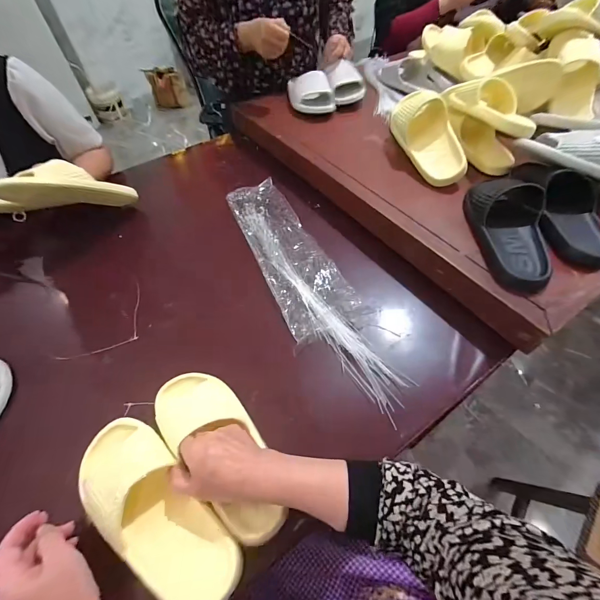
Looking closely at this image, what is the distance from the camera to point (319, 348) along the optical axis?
20.92 inches

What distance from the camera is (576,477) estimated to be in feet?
3.601

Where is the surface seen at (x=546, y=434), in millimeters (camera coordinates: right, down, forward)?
(939, 511, 1190)

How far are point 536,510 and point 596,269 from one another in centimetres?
102.1

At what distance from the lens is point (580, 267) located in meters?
0.503

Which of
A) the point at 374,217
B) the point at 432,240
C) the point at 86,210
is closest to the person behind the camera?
the point at 432,240

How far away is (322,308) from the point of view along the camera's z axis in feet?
1.845

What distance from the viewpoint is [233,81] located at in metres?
0.972

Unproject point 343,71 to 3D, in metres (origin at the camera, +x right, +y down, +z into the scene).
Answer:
(0.125, -0.654, 0.896)

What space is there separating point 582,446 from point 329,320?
4.017ft

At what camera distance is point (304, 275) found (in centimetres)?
60.4

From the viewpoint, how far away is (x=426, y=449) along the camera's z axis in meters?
1.121

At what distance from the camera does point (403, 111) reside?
0.706 meters

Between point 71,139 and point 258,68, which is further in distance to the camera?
point 258,68

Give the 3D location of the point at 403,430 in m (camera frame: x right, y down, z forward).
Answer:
(0.151, 0.190, 0.456)

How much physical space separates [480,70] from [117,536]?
127.4cm

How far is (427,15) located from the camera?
116.4cm

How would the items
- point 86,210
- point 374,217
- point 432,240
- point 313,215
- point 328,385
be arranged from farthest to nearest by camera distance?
point 86,210
point 313,215
point 374,217
point 432,240
point 328,385

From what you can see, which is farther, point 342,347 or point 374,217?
point 374,217

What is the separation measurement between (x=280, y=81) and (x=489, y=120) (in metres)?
0.637

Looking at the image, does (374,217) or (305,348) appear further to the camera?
(374,217)

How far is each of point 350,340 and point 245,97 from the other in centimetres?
89.6

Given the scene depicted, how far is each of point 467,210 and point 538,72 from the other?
448mm
